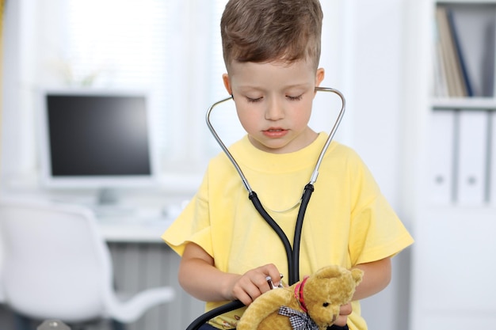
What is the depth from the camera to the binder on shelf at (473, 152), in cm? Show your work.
Edges: (473, 111), (473, 205)
True size across the line of sight ≈ 35.1 cm
Size in pixels = 205 − 111 = 94 px
Focal length ≈ 620 px
Depth = focal length × true size / size in pixels = 620 × 35.1 / 94 = 231.5 cm
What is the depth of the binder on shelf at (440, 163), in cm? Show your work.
Edges: (441, 111), (439, 204)
True size across the line of sight ≈ 35.4 cm
Size in pixels = √((441 − 439)² + (204 − 111)²) = 93 px
Depth = focal length × true size / size in pixels = 620 × 35.4 / 93 = 236.0 cm
